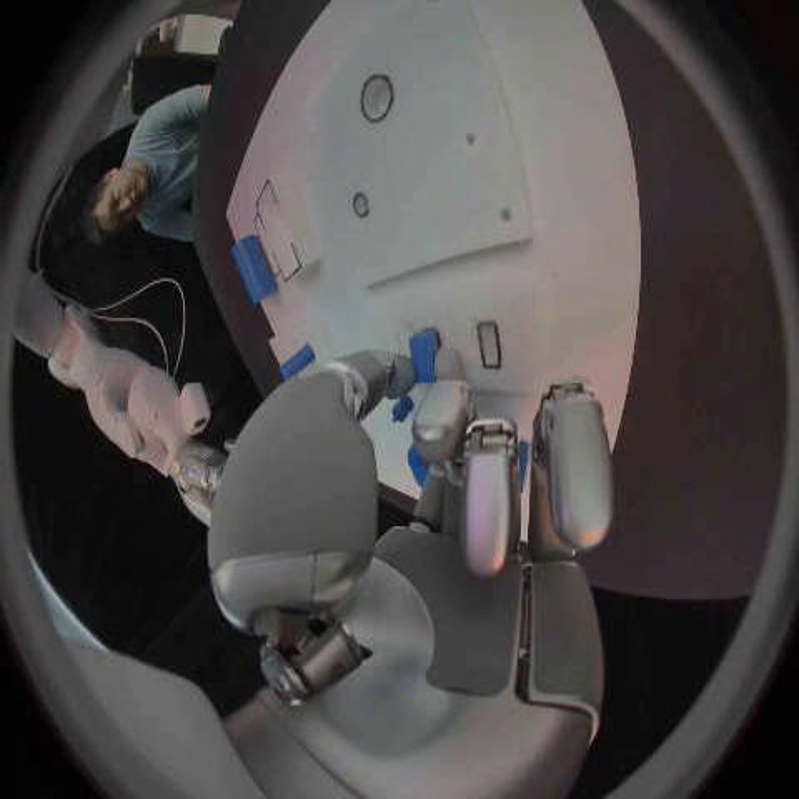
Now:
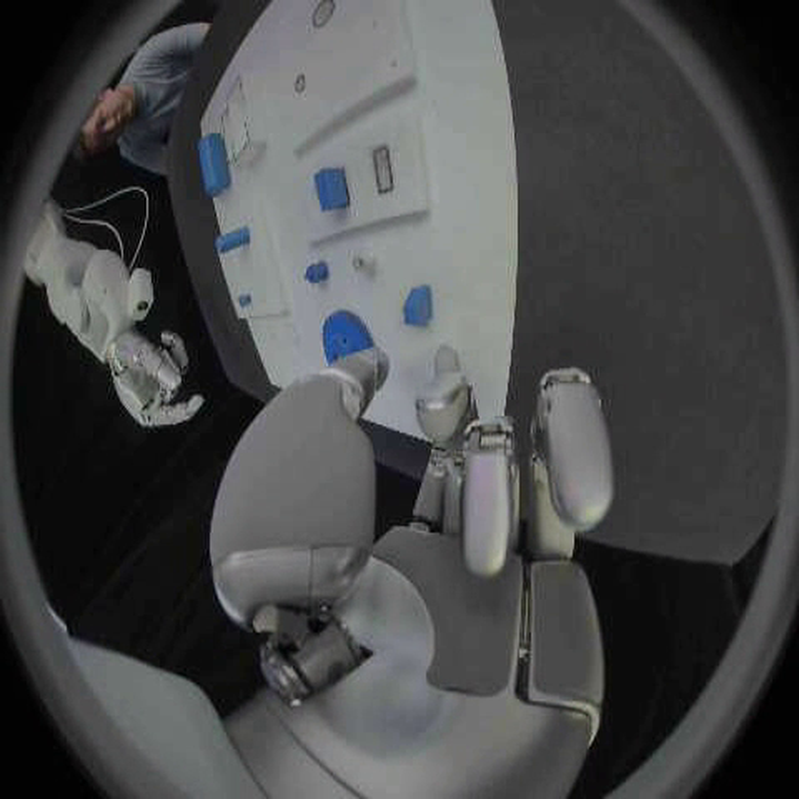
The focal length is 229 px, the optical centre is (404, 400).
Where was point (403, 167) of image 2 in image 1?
[513, 342]
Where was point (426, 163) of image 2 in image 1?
[538, 337]
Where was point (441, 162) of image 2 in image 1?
[555, 338]
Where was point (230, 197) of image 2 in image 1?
[278, 304]
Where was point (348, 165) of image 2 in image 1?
[442, 323]
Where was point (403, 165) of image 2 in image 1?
[513, 340]
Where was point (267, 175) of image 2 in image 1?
[325, 296]
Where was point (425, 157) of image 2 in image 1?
[537, 330]
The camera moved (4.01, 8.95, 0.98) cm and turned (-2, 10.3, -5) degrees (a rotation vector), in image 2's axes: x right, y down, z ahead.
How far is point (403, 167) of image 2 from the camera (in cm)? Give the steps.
Same point in image 1: (513, 342)
Lens distortion: too large to triangulate
Depth ≈ 11.1 cm
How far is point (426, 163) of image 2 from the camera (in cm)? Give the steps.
Same point in image 1: (538, 337)
Lens distortion: too large to triangulate
Depth ≈ 10.9 cm
